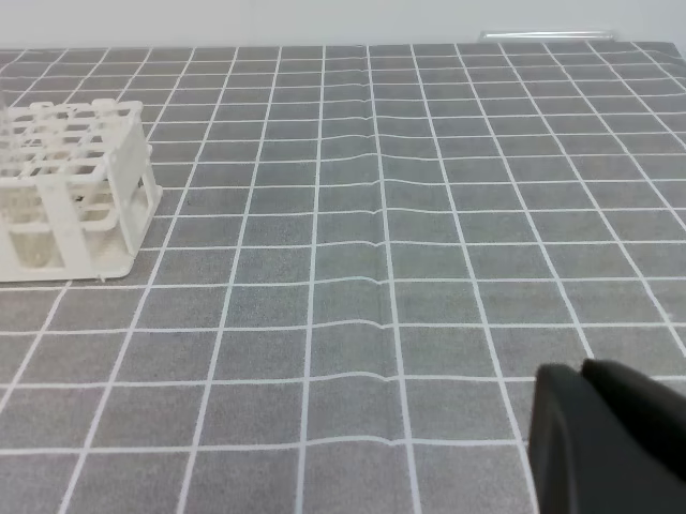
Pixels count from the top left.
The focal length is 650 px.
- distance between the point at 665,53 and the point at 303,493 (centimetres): 63.5
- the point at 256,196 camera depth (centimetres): 46.1
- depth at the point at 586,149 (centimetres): 50.7
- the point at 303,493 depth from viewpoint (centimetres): 26.6
